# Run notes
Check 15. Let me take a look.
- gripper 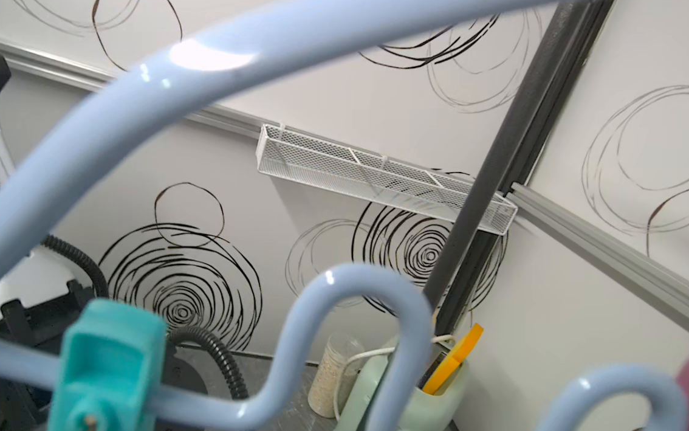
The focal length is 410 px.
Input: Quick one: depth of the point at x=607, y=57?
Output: 71.3 cm
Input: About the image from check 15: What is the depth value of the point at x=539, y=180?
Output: 79.2 cm
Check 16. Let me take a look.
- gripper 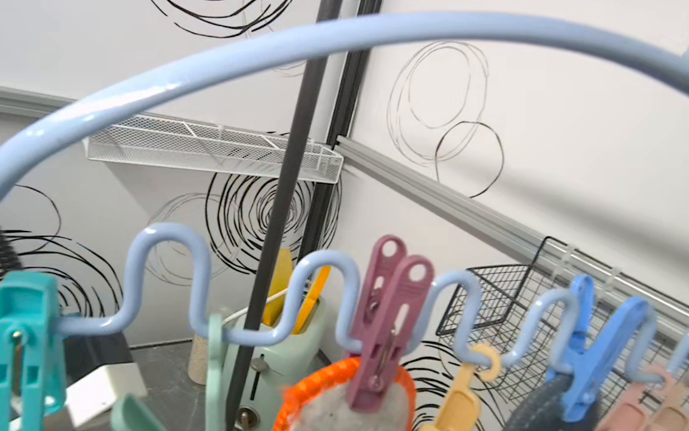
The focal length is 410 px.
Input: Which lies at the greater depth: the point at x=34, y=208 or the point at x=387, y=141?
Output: the point at x=387, y=141
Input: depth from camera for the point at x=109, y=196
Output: 66.0 cm
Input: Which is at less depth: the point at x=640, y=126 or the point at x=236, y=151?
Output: the point at x=640, y=126
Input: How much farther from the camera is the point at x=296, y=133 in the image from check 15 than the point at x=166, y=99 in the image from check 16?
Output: 57.8 cm
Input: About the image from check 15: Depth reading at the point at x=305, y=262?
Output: 78.7 cm
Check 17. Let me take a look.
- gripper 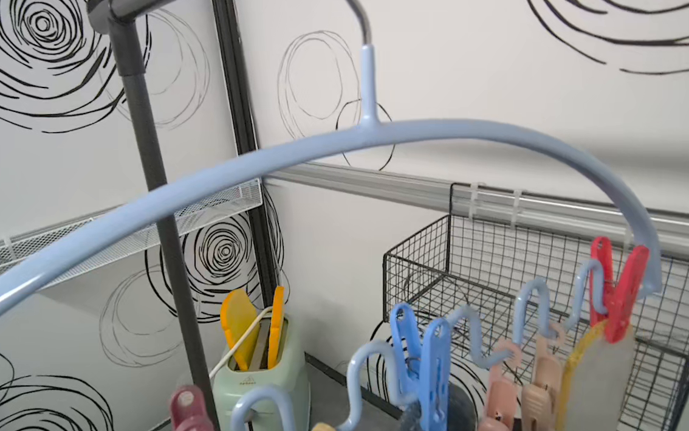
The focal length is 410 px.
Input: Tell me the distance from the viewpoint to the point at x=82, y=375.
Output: 67.8 cm
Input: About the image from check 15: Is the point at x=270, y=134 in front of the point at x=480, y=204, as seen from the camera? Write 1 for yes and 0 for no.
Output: 0
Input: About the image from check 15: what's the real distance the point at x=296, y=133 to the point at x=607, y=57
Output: 50.8 cm
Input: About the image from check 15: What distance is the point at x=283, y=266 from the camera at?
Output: 77.7 cm
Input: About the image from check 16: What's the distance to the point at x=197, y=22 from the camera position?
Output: 65.4 cm
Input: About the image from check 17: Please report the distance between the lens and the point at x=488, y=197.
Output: 52.2 cm
